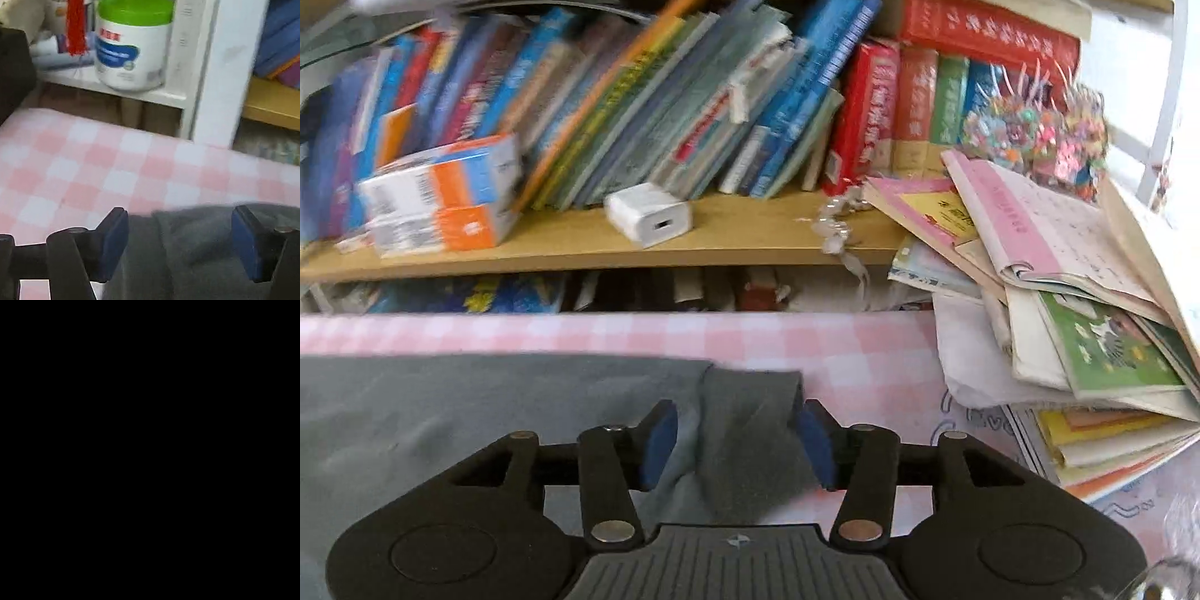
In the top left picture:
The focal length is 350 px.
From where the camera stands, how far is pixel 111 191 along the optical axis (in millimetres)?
282

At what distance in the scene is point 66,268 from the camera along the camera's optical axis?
0.08 metres

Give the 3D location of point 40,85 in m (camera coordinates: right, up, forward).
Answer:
(-0.138, 0.079, 0.416)

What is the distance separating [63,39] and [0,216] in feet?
0.89

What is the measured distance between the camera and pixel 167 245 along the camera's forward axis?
0.751 ft

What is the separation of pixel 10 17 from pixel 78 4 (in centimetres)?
11.7

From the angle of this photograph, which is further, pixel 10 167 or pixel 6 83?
pixel 6 83

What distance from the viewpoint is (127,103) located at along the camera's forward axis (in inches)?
16.30

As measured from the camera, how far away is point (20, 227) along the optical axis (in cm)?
24.2

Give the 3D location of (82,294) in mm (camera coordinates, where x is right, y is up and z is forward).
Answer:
(-15, -31, 70)

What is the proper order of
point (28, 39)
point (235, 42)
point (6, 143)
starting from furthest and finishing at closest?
1. point (28, 39)
2. point (6, 143)
3. point (235, 42)

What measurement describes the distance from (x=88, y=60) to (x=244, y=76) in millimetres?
220

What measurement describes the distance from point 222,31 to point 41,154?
192 millimetres

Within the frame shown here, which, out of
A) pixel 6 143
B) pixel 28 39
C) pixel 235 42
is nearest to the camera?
pixel 235 42

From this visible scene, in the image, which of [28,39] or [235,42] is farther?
[28,39]

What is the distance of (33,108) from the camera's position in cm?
36.0

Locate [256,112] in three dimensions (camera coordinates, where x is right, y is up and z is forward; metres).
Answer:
(0.106, 0.037, 0.334)

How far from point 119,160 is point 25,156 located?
86 millimetres

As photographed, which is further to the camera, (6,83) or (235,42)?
(6,83)

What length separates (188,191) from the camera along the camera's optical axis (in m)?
0.29

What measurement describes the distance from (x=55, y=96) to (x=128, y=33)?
4.83 inches

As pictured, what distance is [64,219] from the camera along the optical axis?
9.97 inches

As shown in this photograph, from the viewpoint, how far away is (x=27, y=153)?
30.5 centimetres
